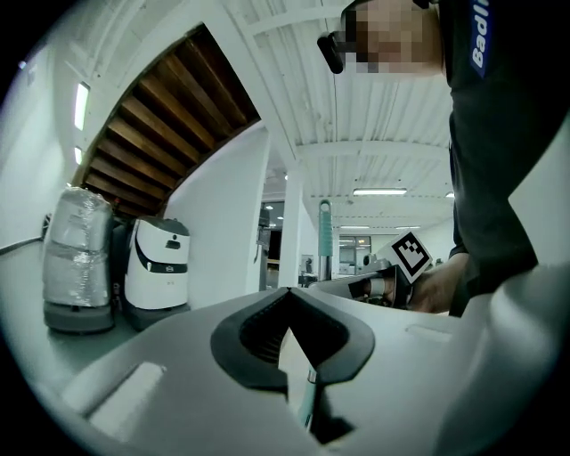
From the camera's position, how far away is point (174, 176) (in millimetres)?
1501

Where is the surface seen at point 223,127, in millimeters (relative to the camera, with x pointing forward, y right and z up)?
(1279, -747, 1098)

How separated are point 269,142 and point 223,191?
819 mm

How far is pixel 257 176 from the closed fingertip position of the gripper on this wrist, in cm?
135.9

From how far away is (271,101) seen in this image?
1079mm

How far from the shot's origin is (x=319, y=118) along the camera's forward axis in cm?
145.4

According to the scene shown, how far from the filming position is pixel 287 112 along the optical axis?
1.396 meters

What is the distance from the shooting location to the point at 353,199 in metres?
3.318

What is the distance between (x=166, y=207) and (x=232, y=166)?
141.5 centimetres

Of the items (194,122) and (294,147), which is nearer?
(194,122)

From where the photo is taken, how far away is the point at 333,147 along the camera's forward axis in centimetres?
177.1

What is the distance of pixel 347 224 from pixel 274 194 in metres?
4.257

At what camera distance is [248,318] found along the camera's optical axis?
0.209 feet

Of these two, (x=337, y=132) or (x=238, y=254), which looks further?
(x=337, y=132)

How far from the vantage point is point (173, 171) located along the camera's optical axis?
4.504ft

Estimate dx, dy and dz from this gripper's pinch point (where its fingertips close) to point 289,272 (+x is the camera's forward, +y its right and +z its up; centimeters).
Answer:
(167.5, 1.4, -63.9)

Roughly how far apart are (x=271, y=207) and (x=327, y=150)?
6.131 meters

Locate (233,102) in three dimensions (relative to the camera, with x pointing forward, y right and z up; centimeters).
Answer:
(109.2, -57.3, 127.9)

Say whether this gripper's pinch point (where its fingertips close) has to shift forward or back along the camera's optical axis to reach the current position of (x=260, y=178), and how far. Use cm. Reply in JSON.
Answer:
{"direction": "forward", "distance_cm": 121.6}

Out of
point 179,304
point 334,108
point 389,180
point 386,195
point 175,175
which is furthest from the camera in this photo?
point 386,195

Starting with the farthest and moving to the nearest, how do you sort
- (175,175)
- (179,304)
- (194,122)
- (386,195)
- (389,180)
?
(386,195)
(389,180)
(175,175)
(194,122)
(179,304)

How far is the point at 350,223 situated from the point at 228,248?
4.340 meters

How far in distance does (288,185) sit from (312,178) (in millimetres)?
935

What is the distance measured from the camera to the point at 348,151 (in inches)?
67.20

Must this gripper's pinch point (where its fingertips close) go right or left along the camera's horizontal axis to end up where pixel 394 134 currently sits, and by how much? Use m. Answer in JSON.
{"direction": "right", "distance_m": 1.515}

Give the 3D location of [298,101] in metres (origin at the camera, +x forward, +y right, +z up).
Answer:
(1.250, 0.133, 1.406)

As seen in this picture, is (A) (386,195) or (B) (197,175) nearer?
(B) (197,175)
